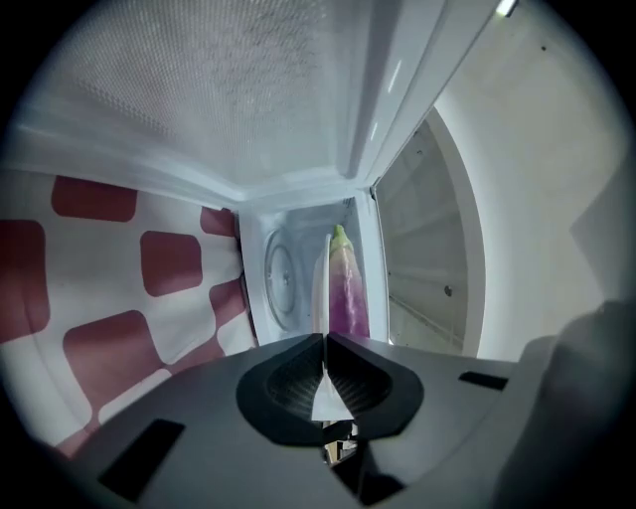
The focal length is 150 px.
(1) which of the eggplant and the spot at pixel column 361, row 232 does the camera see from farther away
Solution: spot at pixel column 361, row 232
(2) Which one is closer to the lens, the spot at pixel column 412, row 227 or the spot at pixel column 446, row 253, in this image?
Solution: spot at pixel column 446, row 253
